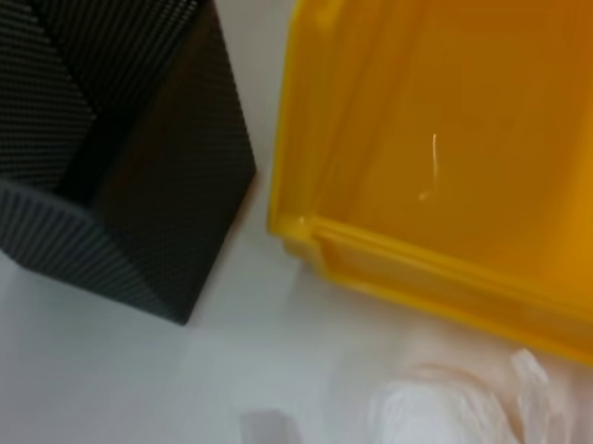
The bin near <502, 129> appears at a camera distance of 306 millimetres.
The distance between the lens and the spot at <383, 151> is 305 millimetres.
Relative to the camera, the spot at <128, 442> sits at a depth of 266 millimetres.
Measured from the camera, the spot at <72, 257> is 240 millimetres away.
